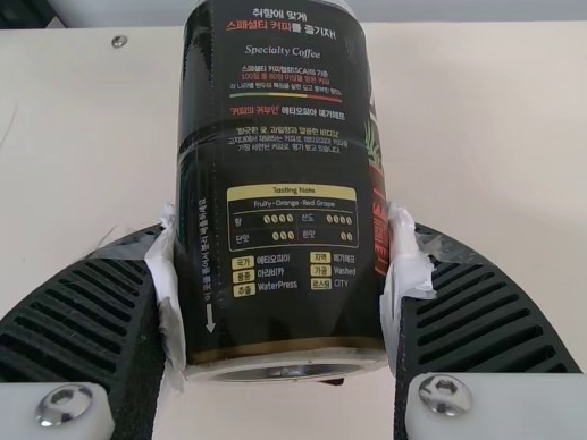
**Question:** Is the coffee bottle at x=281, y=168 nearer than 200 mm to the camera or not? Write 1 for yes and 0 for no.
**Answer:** 1

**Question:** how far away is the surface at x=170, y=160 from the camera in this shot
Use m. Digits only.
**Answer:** 0.29

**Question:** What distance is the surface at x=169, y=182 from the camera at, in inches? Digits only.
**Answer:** 11

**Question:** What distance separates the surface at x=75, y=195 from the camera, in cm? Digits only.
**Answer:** 30

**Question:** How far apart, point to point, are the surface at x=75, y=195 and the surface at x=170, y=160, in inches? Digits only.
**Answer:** 3

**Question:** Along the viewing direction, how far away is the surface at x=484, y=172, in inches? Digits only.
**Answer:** 9

